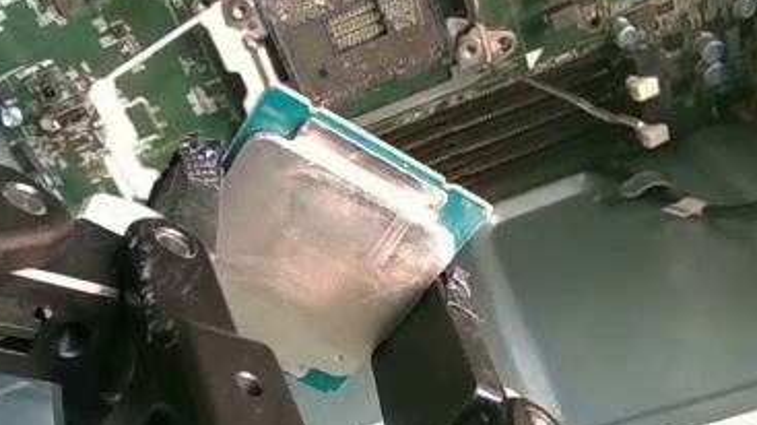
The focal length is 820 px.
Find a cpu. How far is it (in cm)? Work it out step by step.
Pixel: (316, 252)
Endpoints: (221, 189), (413, 302)
Span in pixels = sqrt((413 - 221)**2 + (302 - 189)**2) = 223 px
True span ~ 4.0 cm
Depth = focal length * true span / span in pixels = 820 * 4.0 / 223 = 14.7 cm
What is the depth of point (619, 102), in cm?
30.5
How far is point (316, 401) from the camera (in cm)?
29.2
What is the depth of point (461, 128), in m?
0.32
